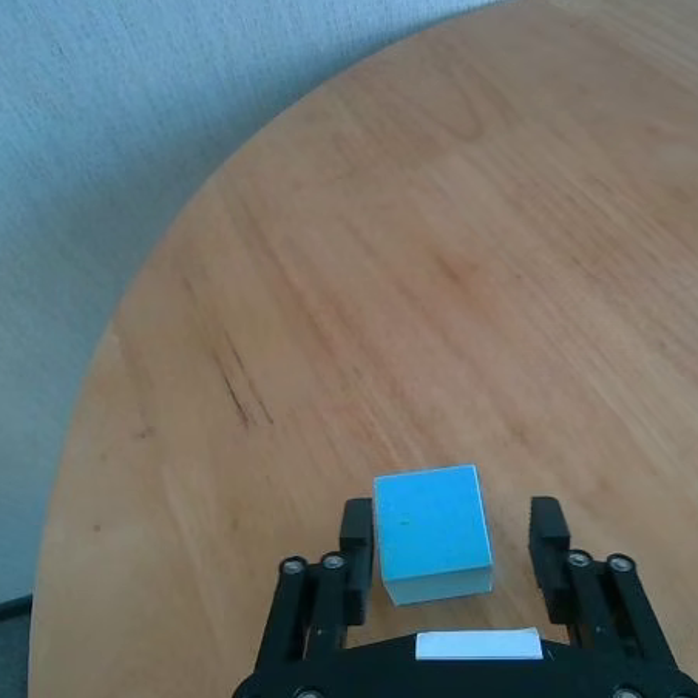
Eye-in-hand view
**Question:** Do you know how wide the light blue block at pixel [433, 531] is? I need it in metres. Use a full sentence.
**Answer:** From the image, the width of the light blue block at pixel [433, 531] is estimated at 0.03m.

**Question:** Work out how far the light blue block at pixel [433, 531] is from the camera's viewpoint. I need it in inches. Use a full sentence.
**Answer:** From the lens, the light blue block at pixel [433, 531] is about 7in away.

